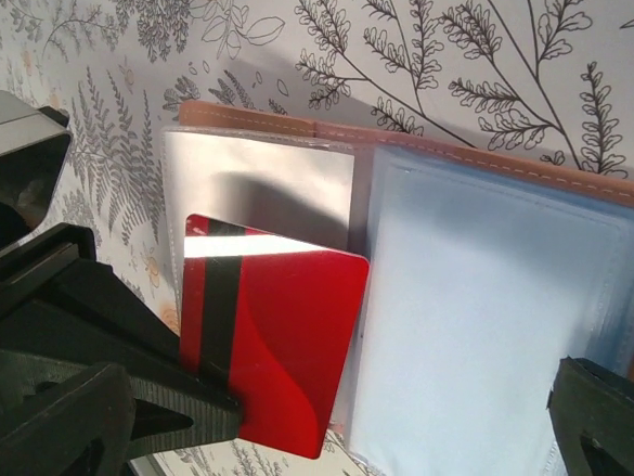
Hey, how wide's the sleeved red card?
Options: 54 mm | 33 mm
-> 54 mm
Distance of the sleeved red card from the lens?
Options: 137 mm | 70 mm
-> 137 mm
